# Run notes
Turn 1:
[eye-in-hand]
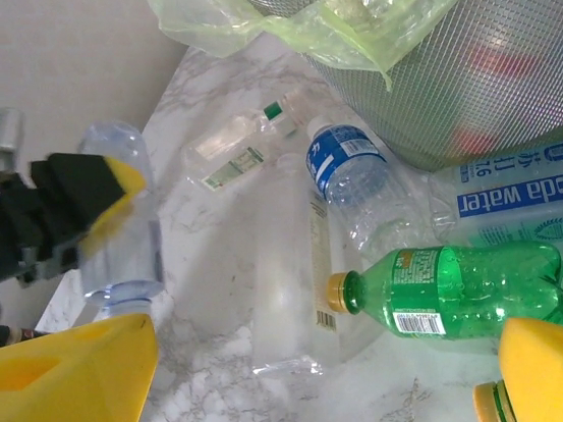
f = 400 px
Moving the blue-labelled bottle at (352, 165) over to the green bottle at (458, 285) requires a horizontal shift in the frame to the right.
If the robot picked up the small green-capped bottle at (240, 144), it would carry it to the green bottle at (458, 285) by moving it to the right in the frame.
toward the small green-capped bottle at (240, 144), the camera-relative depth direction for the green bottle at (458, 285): farther
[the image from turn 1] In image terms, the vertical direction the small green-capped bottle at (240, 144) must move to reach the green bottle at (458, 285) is down.
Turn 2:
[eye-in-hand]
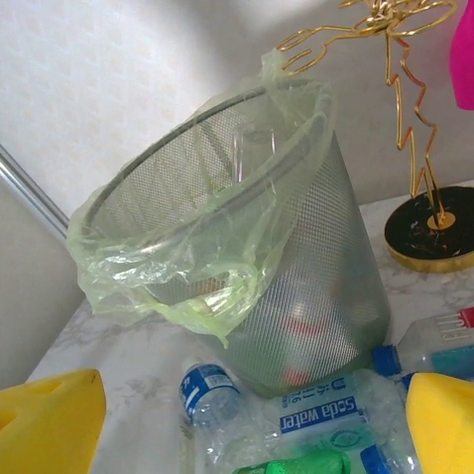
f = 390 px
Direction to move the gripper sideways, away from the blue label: left.
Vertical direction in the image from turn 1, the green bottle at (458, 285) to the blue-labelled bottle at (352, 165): up.
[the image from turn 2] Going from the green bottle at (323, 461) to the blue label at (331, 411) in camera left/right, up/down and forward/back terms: 0.011m to the right, 0.035m up and 0.023m forward.
